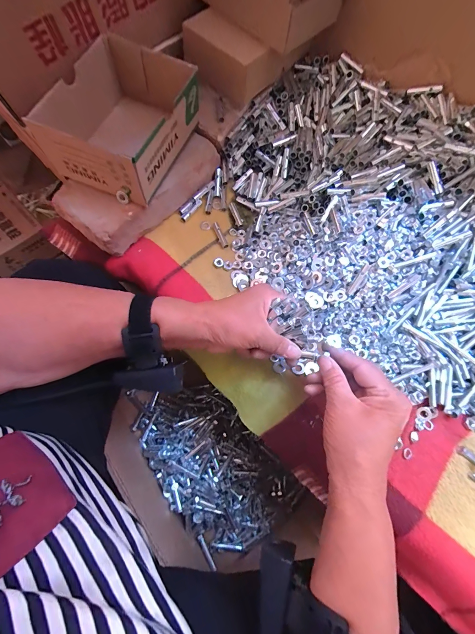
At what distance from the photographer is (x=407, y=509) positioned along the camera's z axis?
30.2 centimetres

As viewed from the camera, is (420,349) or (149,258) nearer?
(420,349)

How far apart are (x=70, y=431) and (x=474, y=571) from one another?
45.3cm

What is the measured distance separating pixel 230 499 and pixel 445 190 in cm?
56.8

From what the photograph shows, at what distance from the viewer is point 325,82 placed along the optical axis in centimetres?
44.8

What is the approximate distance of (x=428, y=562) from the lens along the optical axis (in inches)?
11.75

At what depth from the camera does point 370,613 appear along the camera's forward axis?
194mm

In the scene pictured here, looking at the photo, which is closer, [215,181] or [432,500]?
[432,500]

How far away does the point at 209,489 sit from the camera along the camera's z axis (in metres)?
0.477

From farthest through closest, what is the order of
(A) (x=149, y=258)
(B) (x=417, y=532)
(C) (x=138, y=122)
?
(C) (x=138, y=122) → (A) (x=149, y=258) → (B) (x=417, y=532)

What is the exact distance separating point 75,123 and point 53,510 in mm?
471

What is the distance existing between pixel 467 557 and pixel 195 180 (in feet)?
1.860

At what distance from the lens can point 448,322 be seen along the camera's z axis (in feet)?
1.173

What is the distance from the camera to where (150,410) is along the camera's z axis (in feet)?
1.801

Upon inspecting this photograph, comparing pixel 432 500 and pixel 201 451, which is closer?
pixel 432 500

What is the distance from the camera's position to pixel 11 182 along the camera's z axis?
2.831 ft

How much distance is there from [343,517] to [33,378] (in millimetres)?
314

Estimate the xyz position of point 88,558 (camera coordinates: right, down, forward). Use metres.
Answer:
(-0.120, 0.194, 0.224)

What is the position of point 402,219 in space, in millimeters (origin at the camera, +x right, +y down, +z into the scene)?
(218, -129, 369)

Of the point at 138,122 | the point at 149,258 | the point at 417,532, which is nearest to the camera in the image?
the point at 417,532

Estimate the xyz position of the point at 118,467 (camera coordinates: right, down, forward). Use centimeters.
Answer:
(-17.4, 22.1, 40.8)

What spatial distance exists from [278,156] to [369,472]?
44.3 cm

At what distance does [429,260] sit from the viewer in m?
0.356
